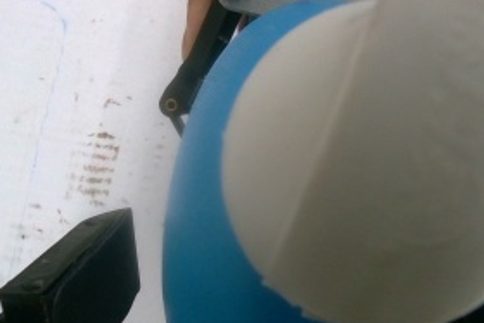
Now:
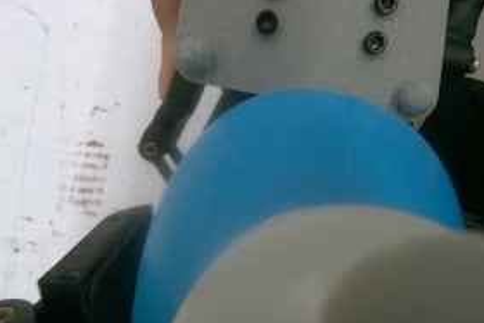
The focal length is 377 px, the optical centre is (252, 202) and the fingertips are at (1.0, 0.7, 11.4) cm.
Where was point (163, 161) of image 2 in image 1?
[180, 120]
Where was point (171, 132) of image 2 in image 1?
[191, 91]
